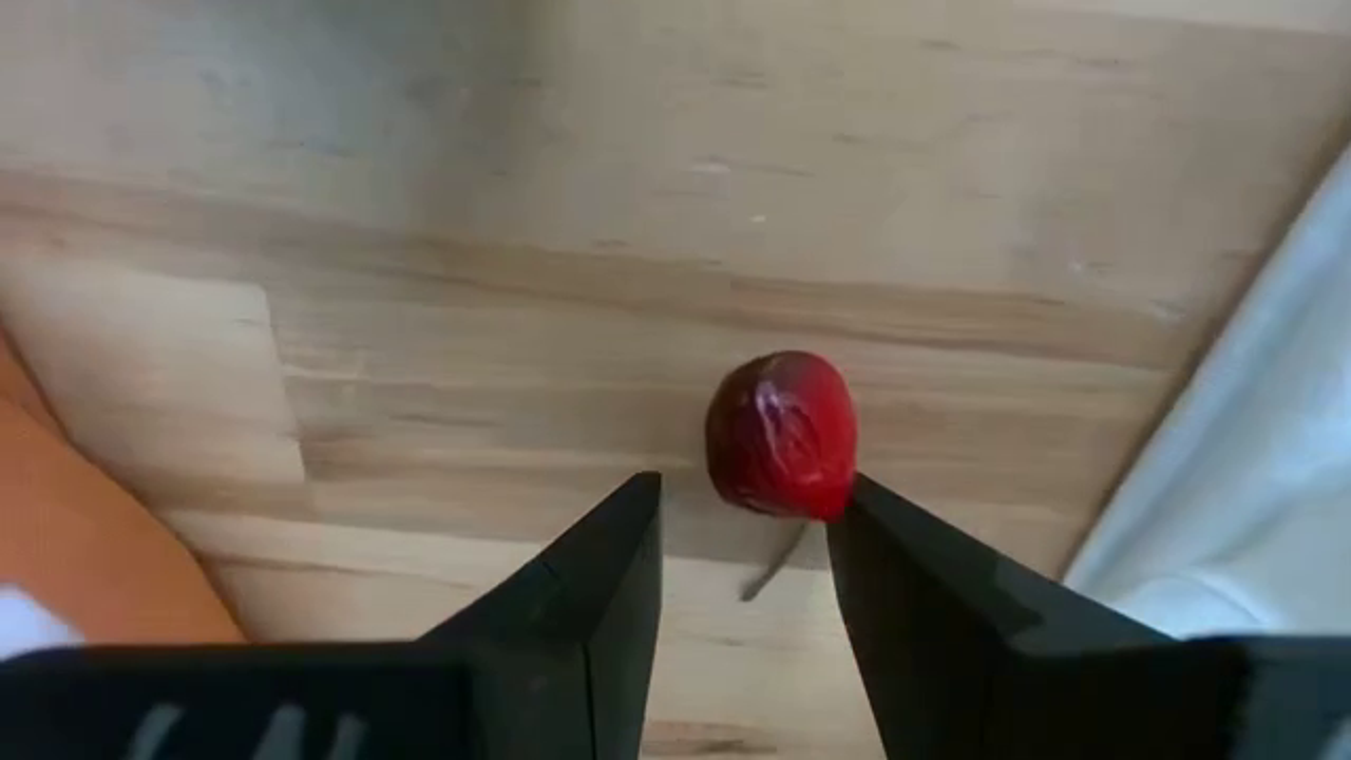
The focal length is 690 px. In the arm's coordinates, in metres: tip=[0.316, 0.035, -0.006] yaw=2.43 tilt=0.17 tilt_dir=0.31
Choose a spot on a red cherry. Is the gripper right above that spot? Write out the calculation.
Red cherry: at (782, 435)
Where the gripper would land: (755, 497)
Gap right in the image ≈ 0.003 m
Gap up in the image ≈ 0.018 m
Image right, in the arm's axes = (cos(yaw), sin(yaw)) = (cos(2.43), sin(2.43)) = (-0.757, 0.653)
Image up, in the arm's axes = (-sin(yaw), cos(yaw)) = (-0.653, -0.757)
Move = gap right · image right + gap up · image up = 0.003 · (-0.757, 0.653) + 0.018 · (-0.653, -0.757) = (-0.014, -0.012) m
Goal = tip + move = (0.316, 0.035) + (-0.014, -0.012) = (0.302, 0.023) m
Length of the move = √((-0.014)² + (-0.012)²) = 0.018 m
Lined up (within 0.02 m)? 0.018 < 0.02, so yes
